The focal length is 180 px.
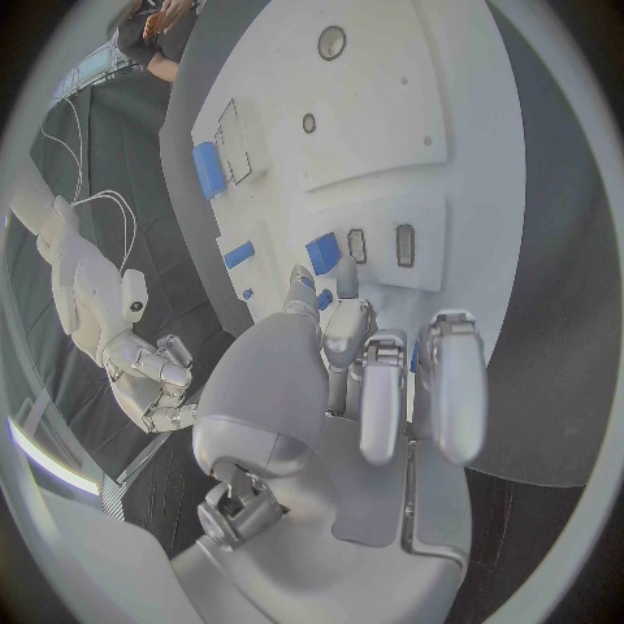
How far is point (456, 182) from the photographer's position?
71 millimetres

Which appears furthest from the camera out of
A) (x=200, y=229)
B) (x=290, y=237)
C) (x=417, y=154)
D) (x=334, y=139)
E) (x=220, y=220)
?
(x=200, y=229)

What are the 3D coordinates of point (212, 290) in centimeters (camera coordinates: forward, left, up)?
(50.4, 32.6, 6.1)

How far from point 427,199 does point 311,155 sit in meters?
0.086

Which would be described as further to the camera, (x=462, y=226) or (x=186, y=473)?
(x=186, y=473)

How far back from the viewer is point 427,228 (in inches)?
3.54

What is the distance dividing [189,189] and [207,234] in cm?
10.5

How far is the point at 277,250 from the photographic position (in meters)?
0.203

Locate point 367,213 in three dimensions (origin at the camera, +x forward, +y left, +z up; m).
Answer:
(0.113, -0.037, 0.057)

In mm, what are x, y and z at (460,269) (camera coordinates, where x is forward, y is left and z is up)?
(92, -97, 24)

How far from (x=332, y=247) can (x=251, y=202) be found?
0.128 m

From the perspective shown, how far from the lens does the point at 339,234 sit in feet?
0.439

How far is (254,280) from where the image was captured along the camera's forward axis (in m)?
0.249

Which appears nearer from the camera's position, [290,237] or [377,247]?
[377,247]

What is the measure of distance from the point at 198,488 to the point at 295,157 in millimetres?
1015

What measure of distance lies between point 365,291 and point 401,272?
0.041 metres

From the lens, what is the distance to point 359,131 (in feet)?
0.282

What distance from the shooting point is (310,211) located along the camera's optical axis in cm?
14.5

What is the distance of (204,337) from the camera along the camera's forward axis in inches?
44.15

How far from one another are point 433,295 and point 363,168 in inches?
3.44

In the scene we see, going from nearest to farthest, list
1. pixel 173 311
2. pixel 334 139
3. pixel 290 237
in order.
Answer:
pixel 334 139 < pixel 290 237 < pixel 173 311

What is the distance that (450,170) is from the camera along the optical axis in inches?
2.77

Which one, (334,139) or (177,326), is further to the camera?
(177,326)
